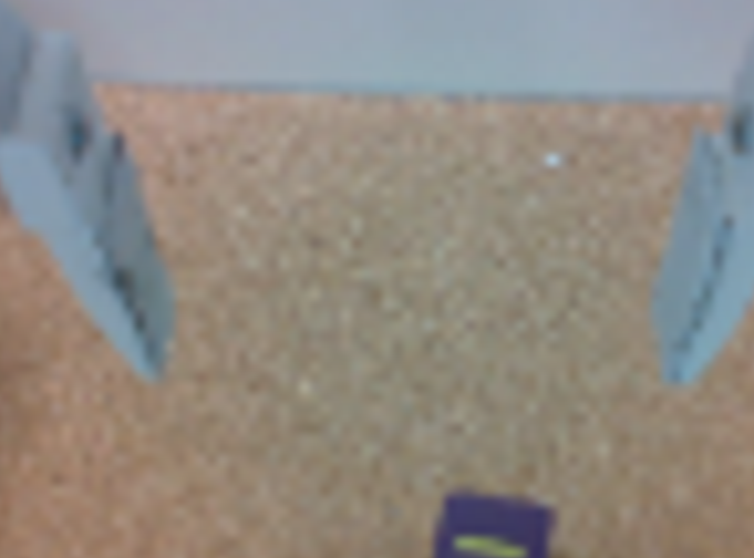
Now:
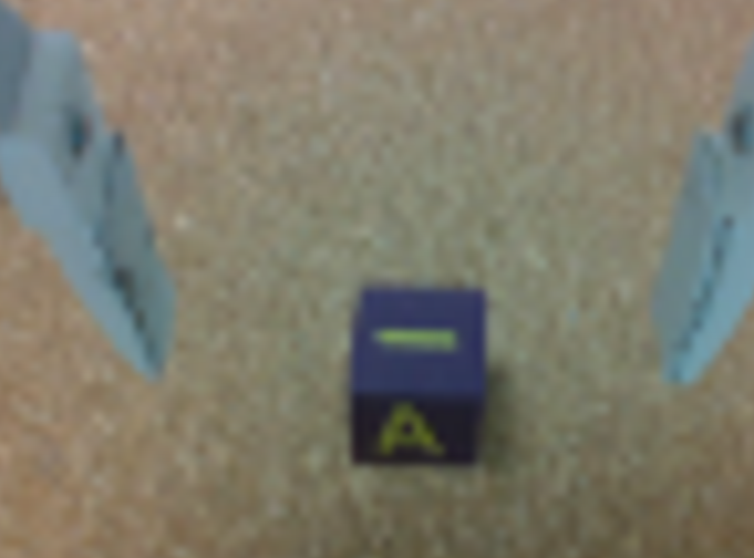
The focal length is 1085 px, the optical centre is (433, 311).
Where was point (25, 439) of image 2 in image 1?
out of view
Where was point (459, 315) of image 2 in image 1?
[526, 530]
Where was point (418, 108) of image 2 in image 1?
[516, 296]
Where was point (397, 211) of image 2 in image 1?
[488, 397]
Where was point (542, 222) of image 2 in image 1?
[614, 419]
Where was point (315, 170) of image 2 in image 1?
[421, 351]
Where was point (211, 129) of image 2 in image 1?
[337, 303]
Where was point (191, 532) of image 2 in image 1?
out of view
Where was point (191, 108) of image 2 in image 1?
[321, 282]
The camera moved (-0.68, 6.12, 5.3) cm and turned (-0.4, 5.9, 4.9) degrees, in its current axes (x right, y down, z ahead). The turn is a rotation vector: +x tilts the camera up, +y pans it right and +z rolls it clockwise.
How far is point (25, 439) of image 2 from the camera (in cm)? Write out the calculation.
Same point in image 1: out of view, so can't triangulate
Depth ≈ 29.3 cm
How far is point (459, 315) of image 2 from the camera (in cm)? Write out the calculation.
Same point in image 1: (526, 530)
Lens distortion: small
Corrected for the turn = (526, 530) rotated by (0.4, -5.9, -4.9) degrees = (432, 517)
Disparity in y = 517 - 315 = 202 px
Pixels from centre = 517 - 311 = 206 px
Depth = (focal length · move down - pixels from centre · move ahead) / disparity = (1085 · 6.12 - 206 · 5.3) / 202 = (6640.2 - 1091.8) / 202 = 5548.4 / 202 = 27.5 cm
